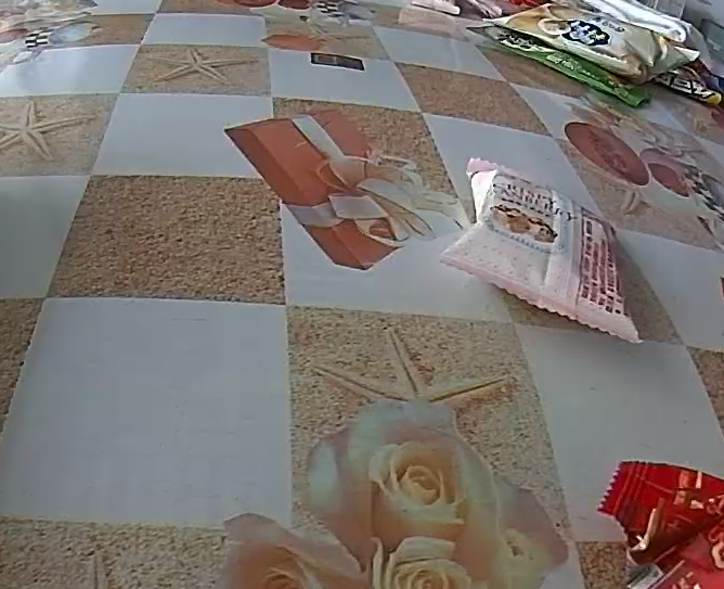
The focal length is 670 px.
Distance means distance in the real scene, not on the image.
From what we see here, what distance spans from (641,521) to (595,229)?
105 mm

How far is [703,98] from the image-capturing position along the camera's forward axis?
435mm

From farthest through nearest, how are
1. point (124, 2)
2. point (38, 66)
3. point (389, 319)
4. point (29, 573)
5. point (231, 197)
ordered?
1. point (124, 2)
2. point (38, 66)
3. point (231, 197)
4. point (389, 319)
5. point (29, 573)

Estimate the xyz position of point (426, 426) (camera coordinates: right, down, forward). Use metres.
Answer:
(0.015, 0.029, 0.149)

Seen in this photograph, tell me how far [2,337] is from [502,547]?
0.409ft

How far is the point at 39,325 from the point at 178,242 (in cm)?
4.8

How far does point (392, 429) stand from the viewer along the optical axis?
5.75 inches

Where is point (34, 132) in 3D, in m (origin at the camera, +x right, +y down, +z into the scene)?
(-0.118, -0.066, 0.225)

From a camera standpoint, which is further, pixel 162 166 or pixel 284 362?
pixel 162 166

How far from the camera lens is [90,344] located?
0.15 metres

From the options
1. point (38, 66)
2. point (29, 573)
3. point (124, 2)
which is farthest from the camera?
point (124, 2)

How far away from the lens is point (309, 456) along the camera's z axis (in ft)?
0.45

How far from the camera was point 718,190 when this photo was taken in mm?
308

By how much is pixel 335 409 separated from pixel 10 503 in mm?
73

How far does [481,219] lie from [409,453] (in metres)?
0.08

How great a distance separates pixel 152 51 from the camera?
0.983 ft

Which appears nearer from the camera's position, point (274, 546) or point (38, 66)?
point (274, 546)

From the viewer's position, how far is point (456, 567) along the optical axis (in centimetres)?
12.3

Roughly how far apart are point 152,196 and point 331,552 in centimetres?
12.7

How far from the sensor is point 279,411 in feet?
0.47

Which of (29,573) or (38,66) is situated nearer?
(29,573)

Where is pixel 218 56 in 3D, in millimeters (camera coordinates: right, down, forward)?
(-62, -115, 301)

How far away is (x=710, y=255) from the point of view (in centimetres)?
25.0
